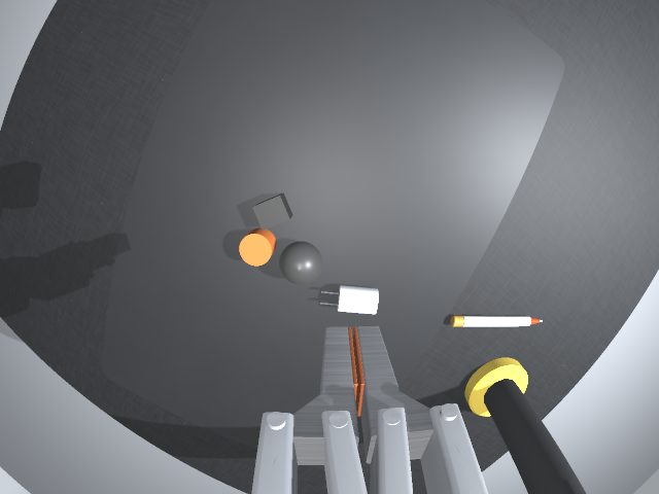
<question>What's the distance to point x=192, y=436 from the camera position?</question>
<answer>Depth: 0.422 meters.</answer>
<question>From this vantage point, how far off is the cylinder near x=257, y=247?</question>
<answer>0.312 meters.</answer>
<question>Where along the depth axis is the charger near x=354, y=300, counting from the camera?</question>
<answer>The charger near x=354, y=300 sits about 0.328 meters away.</answer>
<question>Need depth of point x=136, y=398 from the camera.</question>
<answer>I'd say 0.406 meters.</answer>
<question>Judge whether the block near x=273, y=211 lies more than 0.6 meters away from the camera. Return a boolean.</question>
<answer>False</answer>
